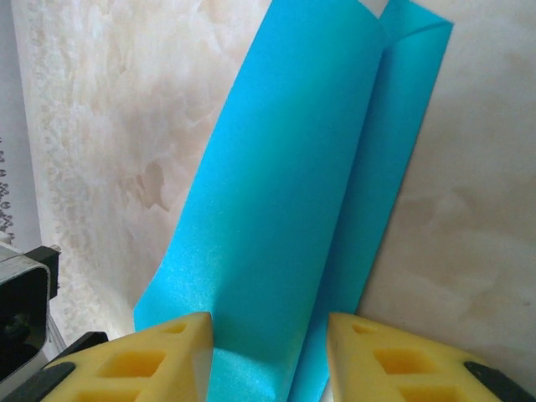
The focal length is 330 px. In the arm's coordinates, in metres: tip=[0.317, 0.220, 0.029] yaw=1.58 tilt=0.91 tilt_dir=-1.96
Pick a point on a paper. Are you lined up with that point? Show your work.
Paper: pixel (276, 240)
Going straight down, the gripper lands at: (271, 328)
Offset right in the picture ~ 0.002 m
Offset up in the picture ~ 0.026 m
Picture right, in the arm's axes = (cos(yaw), sin(yaw)) = (cos(1.58), sin(1.58)) = (-0.009, 1.000)
Picture up, in the arm's axes = (-sin(yaw), cos(yaw)) = (-1.000, -0.009)
Move = offset right * picture right + offset up * picture up = 0.002 * (-0.009, 1.000) + 0.026 * (-1.000, -0.009) = (-0.026, 0.002) m
Goal = tip + move = (0.317, 0.220) + (-0.026, 0.002) = (0.291, 0.222) m
Length of the move = sqrt((-0.026)**2 + 0.002**2) = 0.026 m
Lined up (within 0.02 m)? 0.026 >= 0.02, so no
